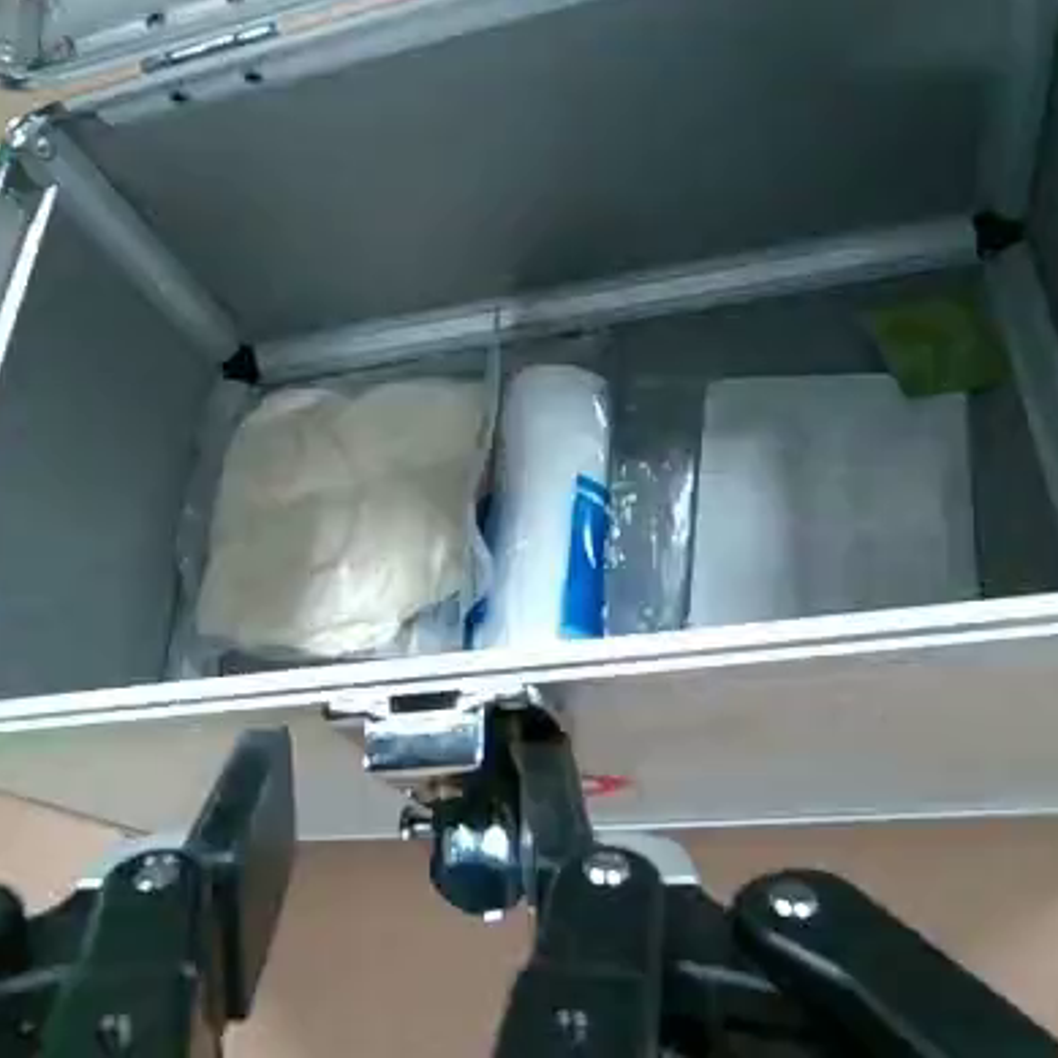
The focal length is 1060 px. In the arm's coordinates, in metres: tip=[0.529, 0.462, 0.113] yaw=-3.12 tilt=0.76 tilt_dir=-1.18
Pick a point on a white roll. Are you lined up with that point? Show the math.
White roll: pixel (550, 507)
Spot straight below the gripper: (408, 778)
Error right in the image ≈ 0.004 m
Error up in the image ≈ 0.084 m
Image right, in the arm's axes = (cos(yaw), sin(yaw)) = (cos(-3.12), sin(-3.12)) = (-1.000, -0.022)
Image up, in the arm's axes = (-sin(yaw), cos(yaw)) = (0.022, -1.000)
Move = error right × image right + error up × image up = 0.004 × (-1.000, -0.022) + 0.084 × (0.022, -1.000) = (-0.002, -0.084) m
Goal = tip + move = (0.529, 0.462) + (-0.002, -0.084) = (0.527, 0.378) m
Length of the move = √((-0.002)² + (-0.084)²) = 0.084 m
Lined up (within 0.02 m)? 0.084 ≥ 0.02, so no
